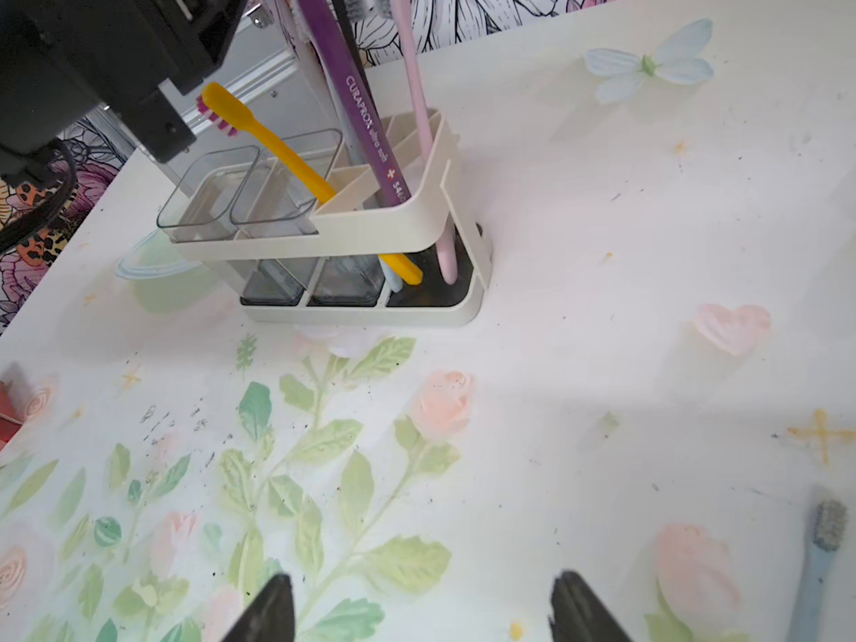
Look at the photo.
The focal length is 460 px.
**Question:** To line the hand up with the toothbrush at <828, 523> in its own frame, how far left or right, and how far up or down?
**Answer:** right 184 millimeters, down 79 millimeters

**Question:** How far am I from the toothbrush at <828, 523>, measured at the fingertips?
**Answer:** 220 millimeters

